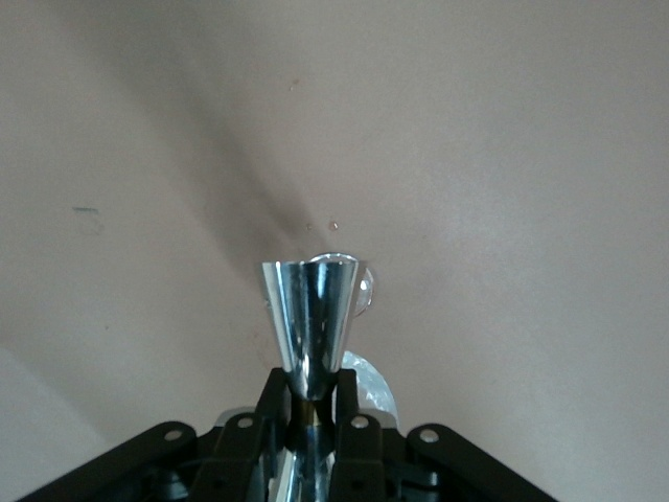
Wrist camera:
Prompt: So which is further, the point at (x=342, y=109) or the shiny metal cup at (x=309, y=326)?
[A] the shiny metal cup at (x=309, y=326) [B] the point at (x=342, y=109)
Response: [B] the point at (x=342, y=109)

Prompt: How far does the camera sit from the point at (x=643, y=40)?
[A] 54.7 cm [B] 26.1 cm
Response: [B] 26.1 cm

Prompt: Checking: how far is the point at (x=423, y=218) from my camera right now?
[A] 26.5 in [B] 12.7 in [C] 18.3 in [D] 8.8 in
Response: [B] 12.7 in

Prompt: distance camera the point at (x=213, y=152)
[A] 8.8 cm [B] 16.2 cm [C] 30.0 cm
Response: [C] 30.0 cm

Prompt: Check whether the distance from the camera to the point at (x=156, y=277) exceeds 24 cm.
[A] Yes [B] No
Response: [A] Yes

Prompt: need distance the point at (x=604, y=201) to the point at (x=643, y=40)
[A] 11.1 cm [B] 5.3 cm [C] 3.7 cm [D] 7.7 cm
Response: [A] 11.1 cm

